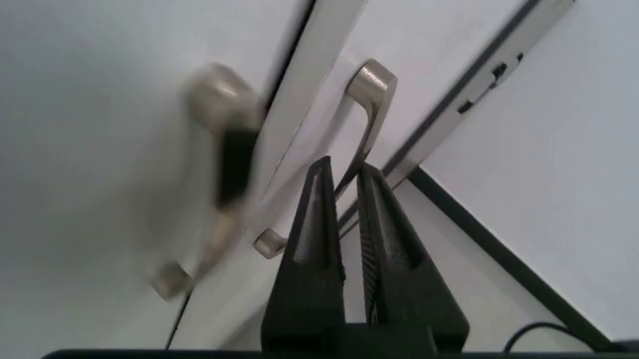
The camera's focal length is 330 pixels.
Question: Camera distance of the spot at pixel (542, 114)? No need to be exact.
Answer: 33 in

Question: Find the distance between the spot at pixel (481, 175) and the camera. No need to be exact.
Answer: 34 in

Question: What's the camera's distance to the spot at pixel (507, 164)? No need to be exact.
Answer: 34 in

Question: In this picture, how far from the camera is the spot at pixel (518, 265)? No need to be exact.
Answer: 35 in

Question: Give the depth of the spot at pixel (543, 71) relative to the camera. No need to be exact.
Answer: 31 in

Question: how far is it the spot at pixel (584, 56) to the spot at pixel (542, 114)
No need to be exact.
Answer: 6 in

